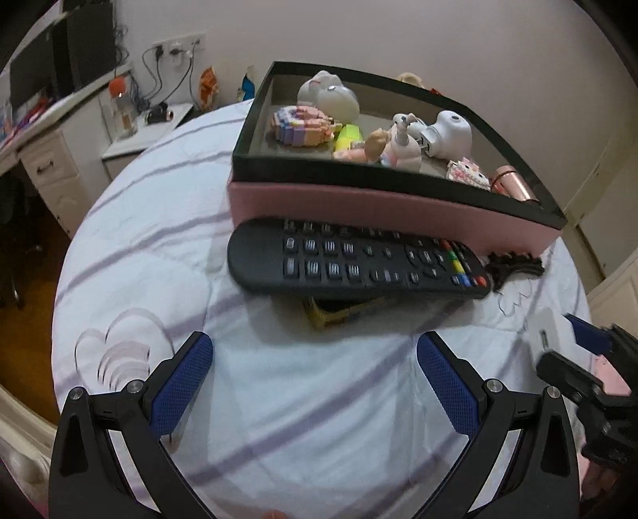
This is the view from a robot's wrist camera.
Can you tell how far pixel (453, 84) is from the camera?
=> The camera sees pixel (453, 84) at a depth of 83 centimetres.
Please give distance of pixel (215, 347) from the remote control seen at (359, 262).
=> The direct distance between pixel (215, 347) and the remote control seen at (359, 262) works out to 8 centimetres.
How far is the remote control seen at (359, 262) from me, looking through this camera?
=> The remote control seen at (359, 262) appears at a camera distance of 11 centimetres.
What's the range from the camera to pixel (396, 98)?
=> Pixel (396, 98) appears at a camera distance of 26 centimetres.
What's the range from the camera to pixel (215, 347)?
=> The depth of pixel (215, 347) is 10 centimetres.
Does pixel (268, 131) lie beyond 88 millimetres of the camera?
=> yes
